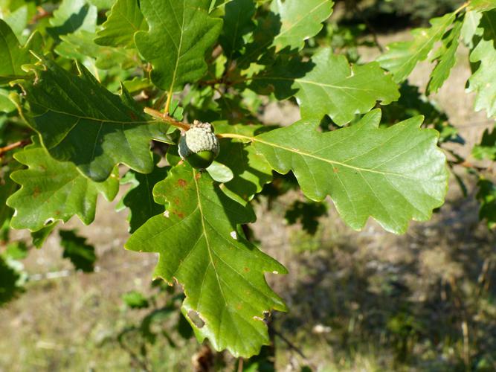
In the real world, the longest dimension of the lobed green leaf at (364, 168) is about 75 mm.
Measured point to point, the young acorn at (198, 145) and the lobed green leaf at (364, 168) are 64 mm apart.
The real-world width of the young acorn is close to 15 mm.
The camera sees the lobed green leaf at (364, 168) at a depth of 298 mm.
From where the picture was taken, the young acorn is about 291 mm away.
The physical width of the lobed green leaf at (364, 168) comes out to 46 mm.
